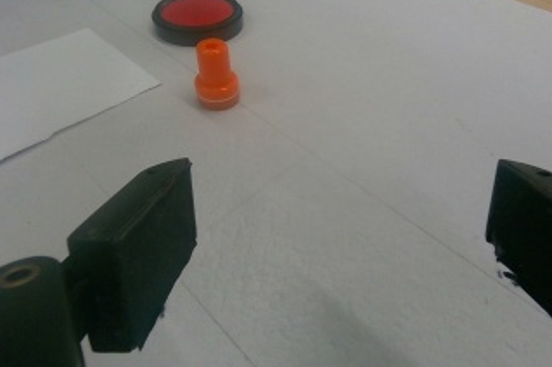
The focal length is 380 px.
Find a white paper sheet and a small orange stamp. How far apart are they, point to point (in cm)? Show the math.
White paper sheet: at (23, 97), depth ≈ 22.8 cm
Small orange stamp: at (217, 73), depth ≈ 21.3 cm
Gap in the image plane ≈ 12.3 cm
Depth gap = 22.8 - 21.3 = 1.5 cm
Distance = sqrt(gap in the image plane^2 + depth gap^2) = sqrt(12.3^2 + 1.5^2) = 12.4 cm
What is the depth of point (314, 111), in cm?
23.2
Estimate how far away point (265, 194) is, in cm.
18.6
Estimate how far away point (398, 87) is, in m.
0.254
